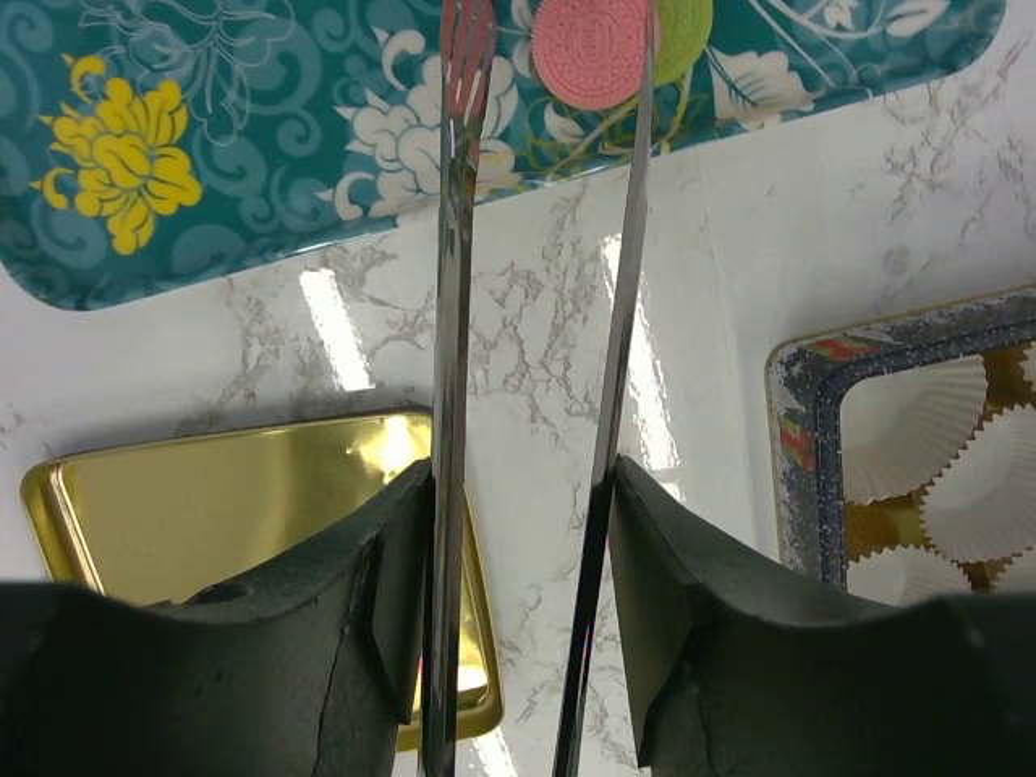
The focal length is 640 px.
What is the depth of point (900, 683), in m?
0.038
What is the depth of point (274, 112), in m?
0.227
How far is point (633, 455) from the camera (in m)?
0.289
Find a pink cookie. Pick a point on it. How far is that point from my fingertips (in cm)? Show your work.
Where the fingertips would meet: at (519, 470), depth ≈ 14.9 cm
Pink cookie: at (588, 41), depth ≈ 21.8 cm
Ahead = object depth - fingertip depth = 21.8 - 14.9 = 6.9 cm
Right of the fingertips ≈ 2.3 cm
Down from the fingertips ≈ -14.0 cm
Distance = √(ahead² + right² + down²) = √(6.9² + 2.3² + (-14.0)²) = 15.8 cm
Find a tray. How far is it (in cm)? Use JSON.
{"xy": [191, 141], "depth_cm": 22.7}
